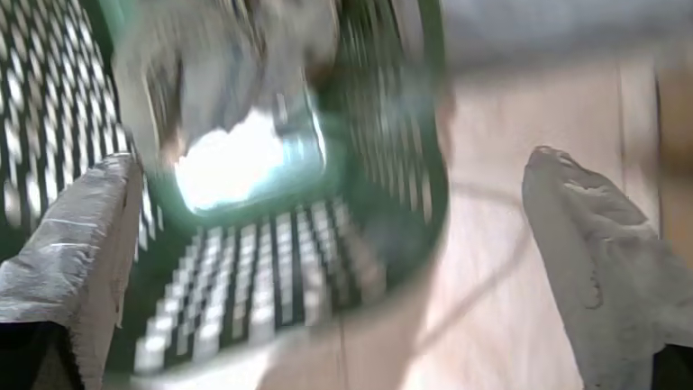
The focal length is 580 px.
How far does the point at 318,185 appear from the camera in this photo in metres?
0.61

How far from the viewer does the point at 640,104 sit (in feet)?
2.20

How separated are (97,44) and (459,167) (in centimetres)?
40.6

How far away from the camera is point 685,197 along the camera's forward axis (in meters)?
0.64

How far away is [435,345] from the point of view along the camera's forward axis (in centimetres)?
69.1

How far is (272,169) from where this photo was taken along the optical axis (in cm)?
62.7

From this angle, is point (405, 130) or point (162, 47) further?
point (162, 47)

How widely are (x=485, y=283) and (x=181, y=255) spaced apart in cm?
35.6

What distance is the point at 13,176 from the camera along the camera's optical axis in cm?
37.6

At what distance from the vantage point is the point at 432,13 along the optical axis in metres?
0.30

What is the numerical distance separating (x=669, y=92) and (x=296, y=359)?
1.600 ft

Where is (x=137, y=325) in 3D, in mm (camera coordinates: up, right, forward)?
(-90, -145, 388)

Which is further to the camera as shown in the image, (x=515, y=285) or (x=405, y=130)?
(x=515, y=285)

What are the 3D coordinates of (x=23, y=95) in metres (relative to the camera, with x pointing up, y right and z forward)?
(0.075, -0.244, 0.412)

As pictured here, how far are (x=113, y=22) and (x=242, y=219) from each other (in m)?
0.25

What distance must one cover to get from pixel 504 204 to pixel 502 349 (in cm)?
17.3

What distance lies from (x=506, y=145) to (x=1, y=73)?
0.51 m

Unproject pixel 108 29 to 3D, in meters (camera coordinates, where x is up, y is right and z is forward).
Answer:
(0.175, -0.251, 0.586)

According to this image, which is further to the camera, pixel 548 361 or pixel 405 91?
pixel 548 361

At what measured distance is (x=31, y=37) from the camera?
0.44m

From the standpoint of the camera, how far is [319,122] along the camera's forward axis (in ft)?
2.03
